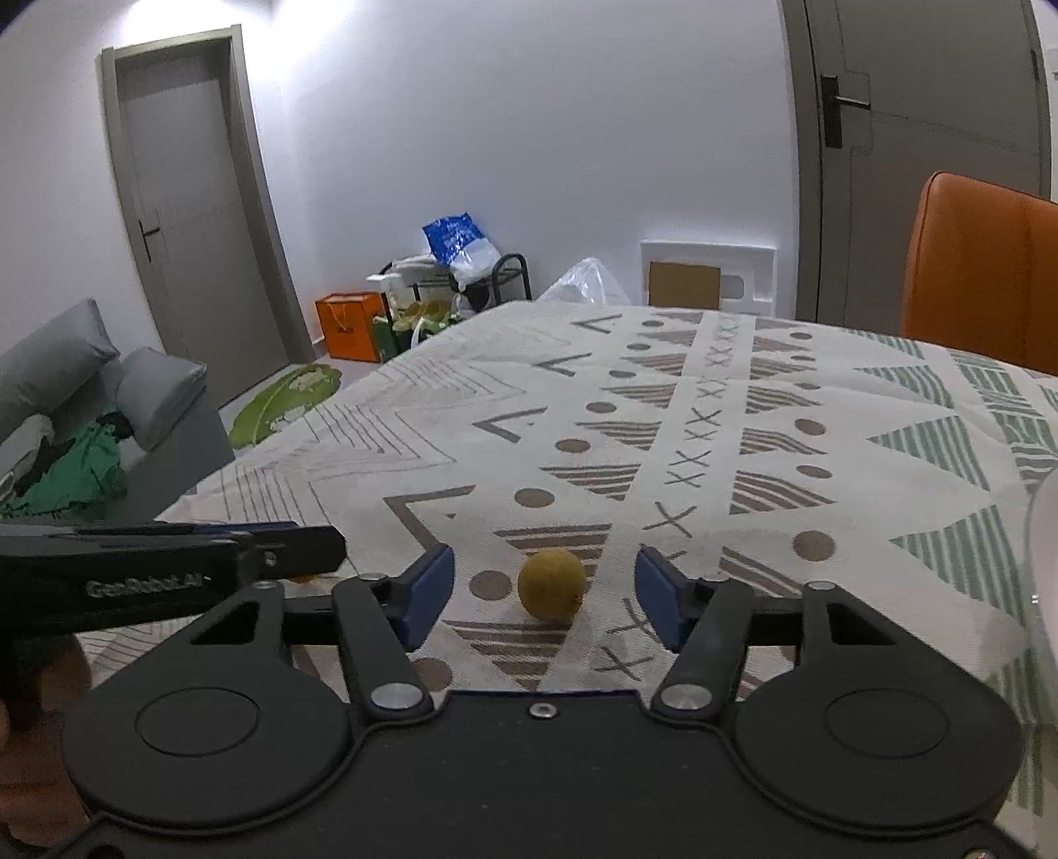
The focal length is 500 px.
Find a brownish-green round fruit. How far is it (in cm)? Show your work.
Position in the image: (553, 579)
Endpoints: (517, 581), (585, 587)
Size in pixels = sqrt((585 - 517)^2 + (587 - 581)^2) = 68 px
True size ≈ 2.5 cm
Distance from the camera = focal length * true size / size in pixels = 500 * 2.5 / 68 = 18.4 cm
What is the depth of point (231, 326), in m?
2.19
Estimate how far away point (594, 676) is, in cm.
15.5
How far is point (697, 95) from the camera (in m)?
1.21
